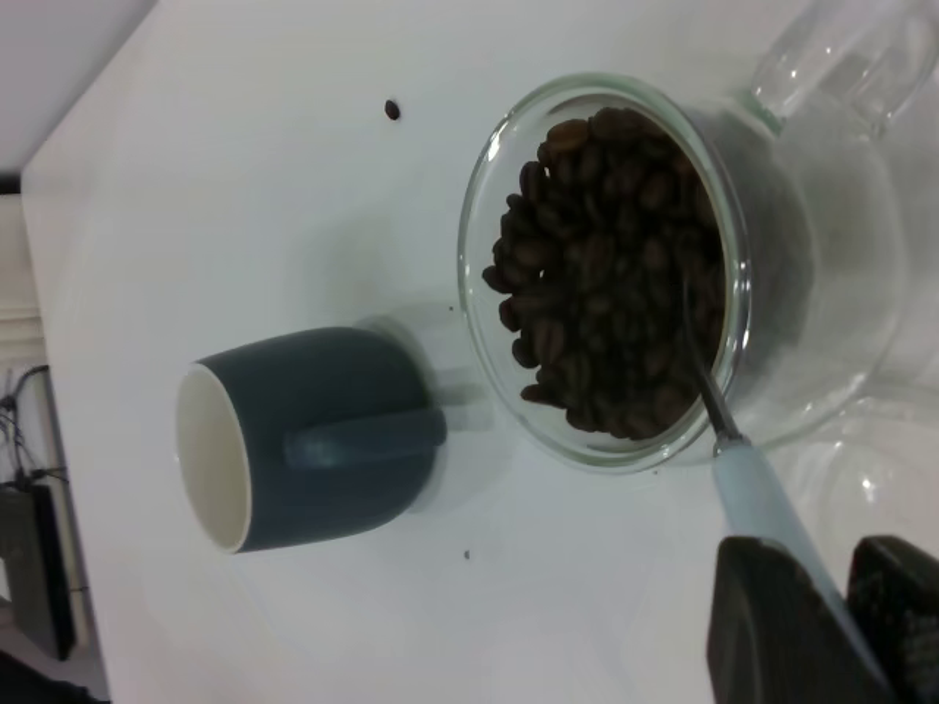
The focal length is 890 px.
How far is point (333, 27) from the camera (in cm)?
40.5
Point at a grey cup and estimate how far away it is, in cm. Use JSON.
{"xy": [314, 455], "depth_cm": 32.6}
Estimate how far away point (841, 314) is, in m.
0.233
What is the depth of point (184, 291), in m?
0.591
